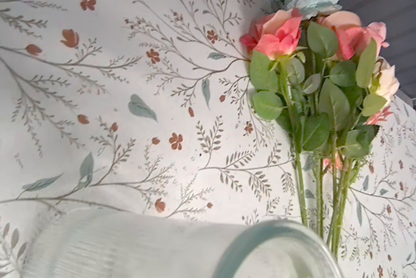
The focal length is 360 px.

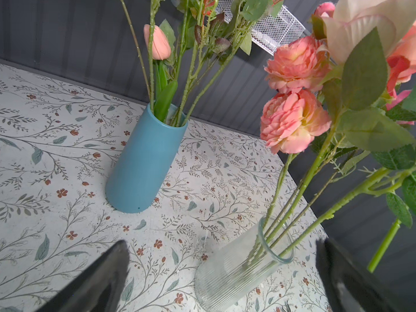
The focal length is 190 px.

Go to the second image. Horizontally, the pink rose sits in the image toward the right.
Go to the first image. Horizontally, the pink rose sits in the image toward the right.
